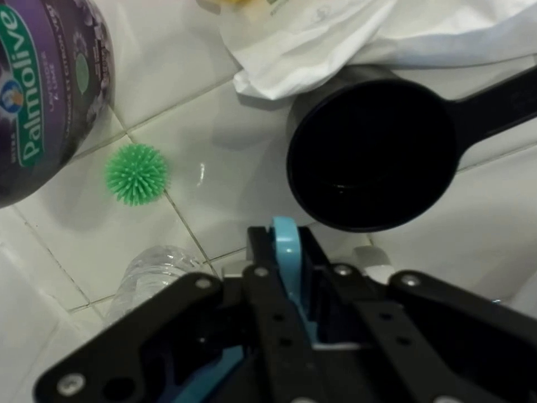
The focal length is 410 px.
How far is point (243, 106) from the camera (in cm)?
24.8
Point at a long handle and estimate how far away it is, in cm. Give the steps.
Position in the image: (514, 101)
Endpoints: (501, 82), (520, 123)
Apparent size = √((520 - 501)² + (123 - 82)²) = 45 px
True size ≈ 2.0 cm
Distance from the camera = focal length × true size / apparent size = 410 × 2.0 / 45 = 18.2 cm
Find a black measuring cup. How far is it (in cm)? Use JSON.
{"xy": [382, 139], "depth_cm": 23.3}
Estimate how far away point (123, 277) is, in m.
0.301
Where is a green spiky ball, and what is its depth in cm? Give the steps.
Position in the image: (136, 167)
Endpoints: (106, 174), (167, 174)
Apparent size = 167 - 106 = 61 px
True size ≈ 3.7 cm
Distance from the camera = focal length × true size / apparent size = 410 × 3.7 / 61 = 24.9 cm
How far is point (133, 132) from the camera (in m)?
0.266
